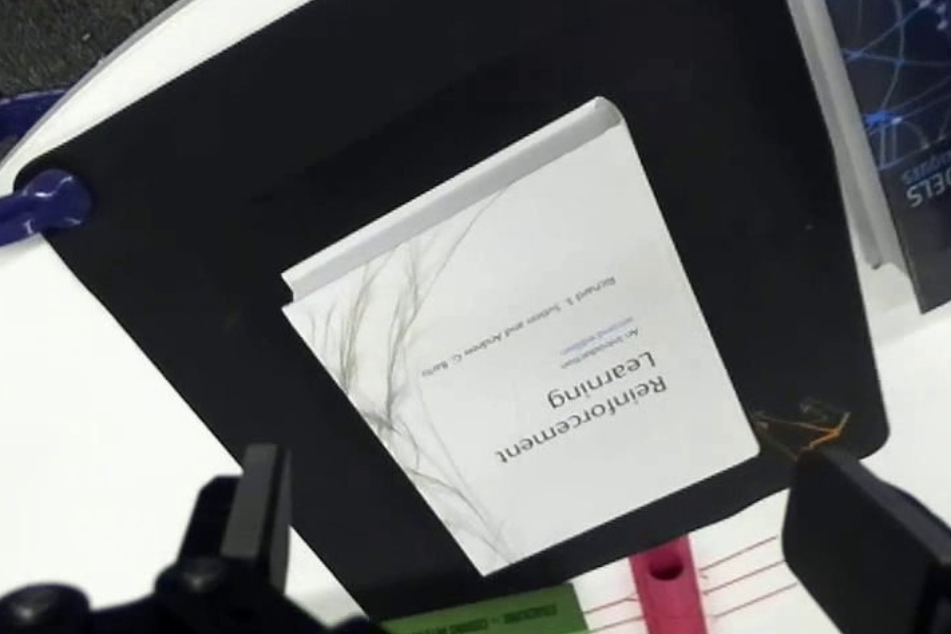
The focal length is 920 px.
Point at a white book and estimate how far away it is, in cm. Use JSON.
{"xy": [496, 317], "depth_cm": 47.4}
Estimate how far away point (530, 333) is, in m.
0.483
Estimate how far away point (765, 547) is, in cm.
66.0
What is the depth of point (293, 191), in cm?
46.5
